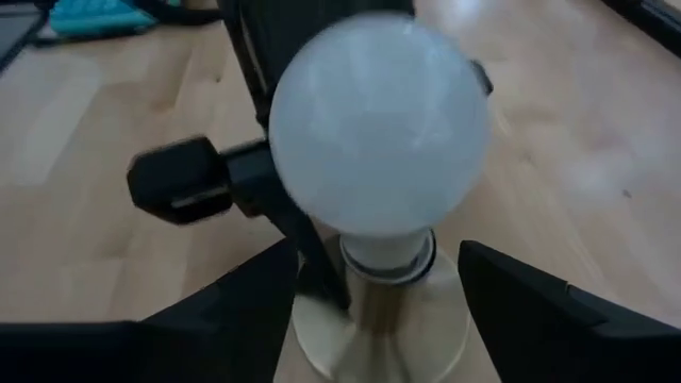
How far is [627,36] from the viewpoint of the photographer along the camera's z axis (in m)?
0.380

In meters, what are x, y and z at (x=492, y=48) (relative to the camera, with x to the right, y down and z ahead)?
(0.162, -0.157, 0.375)

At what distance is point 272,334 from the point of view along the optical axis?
0.255 feet

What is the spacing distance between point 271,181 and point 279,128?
0.239 ft

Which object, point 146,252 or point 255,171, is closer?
point 255,171

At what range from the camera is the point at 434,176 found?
87mm

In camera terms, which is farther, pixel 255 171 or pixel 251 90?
pixel 251 90

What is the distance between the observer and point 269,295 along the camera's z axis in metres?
0.075

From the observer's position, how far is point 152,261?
8.89 inches

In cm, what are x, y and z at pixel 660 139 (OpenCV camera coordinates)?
(25.7, -4.3, 27.9)

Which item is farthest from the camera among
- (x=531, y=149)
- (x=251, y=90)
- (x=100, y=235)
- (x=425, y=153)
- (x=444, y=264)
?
(x=531, y=149)

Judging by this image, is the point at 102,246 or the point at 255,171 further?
the point at 102,246

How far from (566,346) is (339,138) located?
0.206ft

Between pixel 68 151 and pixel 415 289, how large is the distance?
30.8 centimetres

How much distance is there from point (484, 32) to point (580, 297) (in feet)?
1.326

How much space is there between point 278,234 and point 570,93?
0.973ft

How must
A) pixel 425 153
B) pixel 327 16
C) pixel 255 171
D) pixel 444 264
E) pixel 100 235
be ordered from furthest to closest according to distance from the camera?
pixel 100 235, pixel 444 264, pixel 255 171, pixel 327 16, pixel 425 153

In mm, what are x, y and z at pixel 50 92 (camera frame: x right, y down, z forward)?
(-301, -104, 353)

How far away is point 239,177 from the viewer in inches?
6.30

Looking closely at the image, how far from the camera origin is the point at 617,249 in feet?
0.710

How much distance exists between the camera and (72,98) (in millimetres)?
345

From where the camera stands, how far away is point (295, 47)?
0.119 meters

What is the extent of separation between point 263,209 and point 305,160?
86mm
